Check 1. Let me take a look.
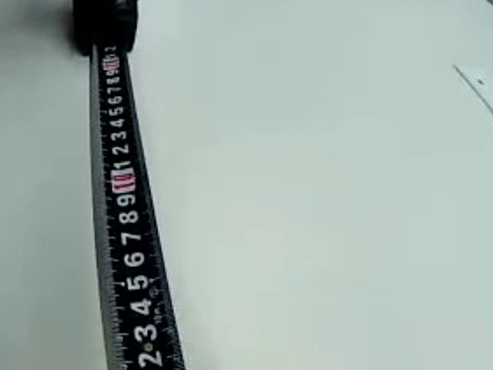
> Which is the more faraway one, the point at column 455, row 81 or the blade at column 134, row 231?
point at column 455, row 81
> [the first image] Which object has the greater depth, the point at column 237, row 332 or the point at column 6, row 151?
point at column 6, row 151
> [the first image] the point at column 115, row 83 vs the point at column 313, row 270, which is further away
point at column 115, row 83
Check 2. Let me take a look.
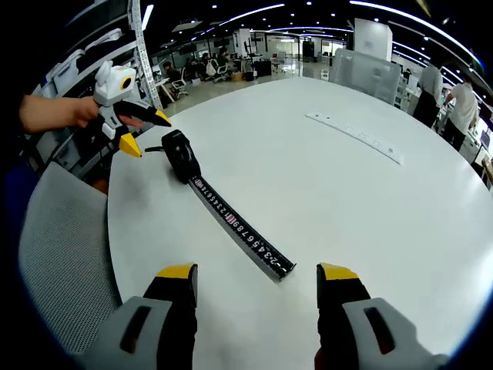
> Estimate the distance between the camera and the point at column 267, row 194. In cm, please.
25.0
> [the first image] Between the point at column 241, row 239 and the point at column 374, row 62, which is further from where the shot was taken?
point at column 374, row 62
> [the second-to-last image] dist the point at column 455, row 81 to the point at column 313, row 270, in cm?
29.5
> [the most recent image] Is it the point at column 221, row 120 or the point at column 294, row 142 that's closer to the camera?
point at column 294, row 142
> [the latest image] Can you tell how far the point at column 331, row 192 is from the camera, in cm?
23.8
